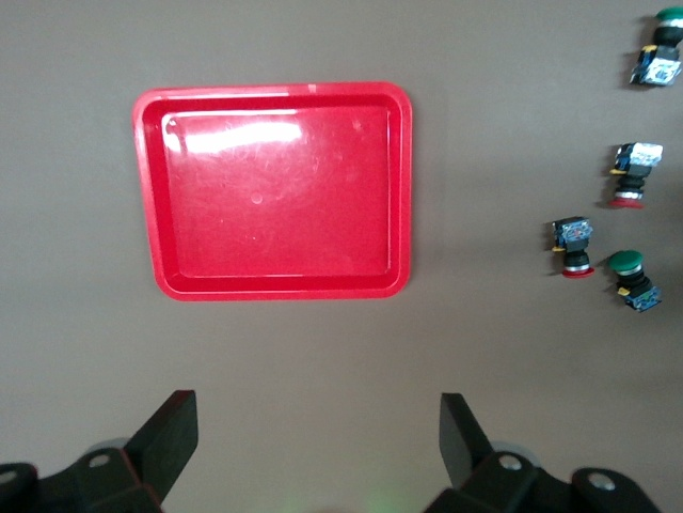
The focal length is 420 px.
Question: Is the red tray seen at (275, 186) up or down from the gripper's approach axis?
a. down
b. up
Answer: b

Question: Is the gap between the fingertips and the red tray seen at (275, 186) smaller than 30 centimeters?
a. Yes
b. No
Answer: b

